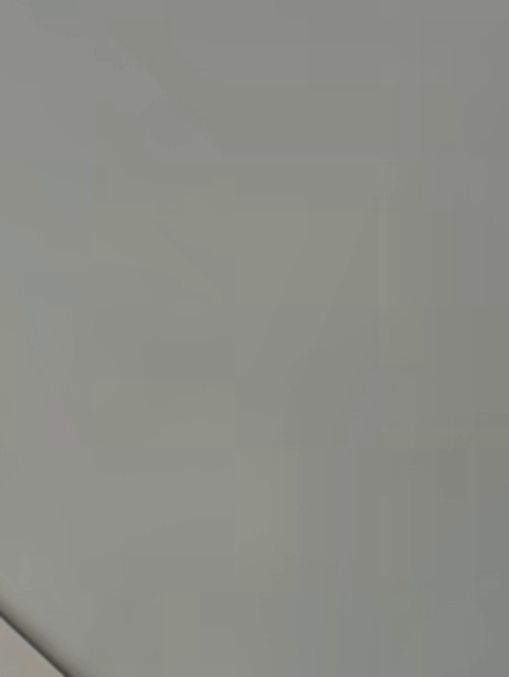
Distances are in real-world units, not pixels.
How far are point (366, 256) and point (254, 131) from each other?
Around 5.8 centimeters.
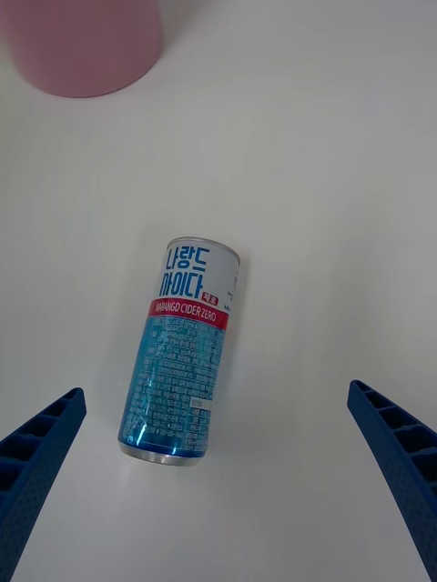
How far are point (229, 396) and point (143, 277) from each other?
Around 11.0 centimeters.
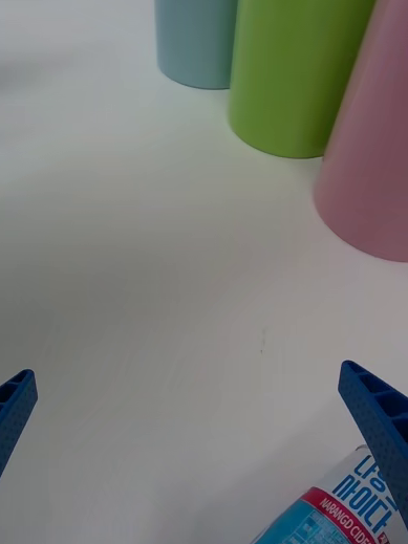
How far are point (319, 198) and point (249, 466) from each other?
Around 26.0 centimeters.
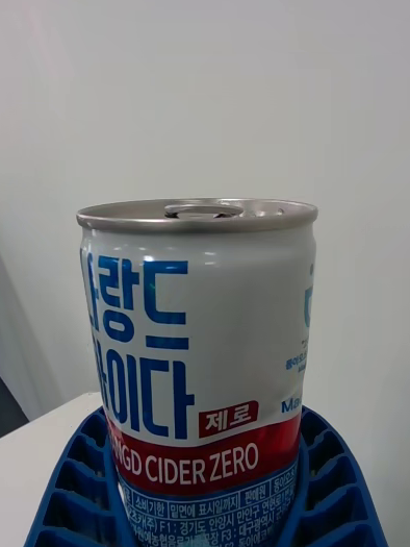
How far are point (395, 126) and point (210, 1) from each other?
Around 17.9 centimeters.
